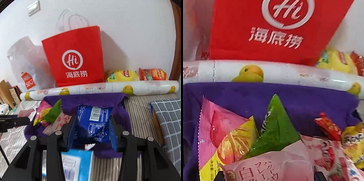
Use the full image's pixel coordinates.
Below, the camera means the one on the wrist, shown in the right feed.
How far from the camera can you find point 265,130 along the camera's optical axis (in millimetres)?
189

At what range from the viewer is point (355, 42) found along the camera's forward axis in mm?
496

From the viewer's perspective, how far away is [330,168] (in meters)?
0.183

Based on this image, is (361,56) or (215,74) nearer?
(215,74)

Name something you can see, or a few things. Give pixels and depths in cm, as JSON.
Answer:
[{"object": "red paper bag", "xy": [282, 7], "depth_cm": 25.7}, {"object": "purple cloth", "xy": [245, 96], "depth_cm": 28.0}, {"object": "fruit-print roll", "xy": [231, 77], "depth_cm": 26.5}]

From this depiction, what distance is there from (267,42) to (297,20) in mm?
67

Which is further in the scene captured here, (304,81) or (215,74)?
(304,81)

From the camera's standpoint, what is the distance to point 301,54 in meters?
0.342

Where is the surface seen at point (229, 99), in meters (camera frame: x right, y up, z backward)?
(-0.070, -0.012, -0.270)

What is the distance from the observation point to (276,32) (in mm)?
295

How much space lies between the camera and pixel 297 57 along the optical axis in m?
0.347

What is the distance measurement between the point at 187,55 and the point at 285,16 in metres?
0.182

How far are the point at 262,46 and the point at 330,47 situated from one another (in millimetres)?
227

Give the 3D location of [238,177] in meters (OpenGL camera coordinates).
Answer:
(-0.023, -0.055, -0.098)

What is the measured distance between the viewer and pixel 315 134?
0.290 m

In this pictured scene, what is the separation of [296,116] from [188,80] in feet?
0.630

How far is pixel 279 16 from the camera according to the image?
0.270 meters
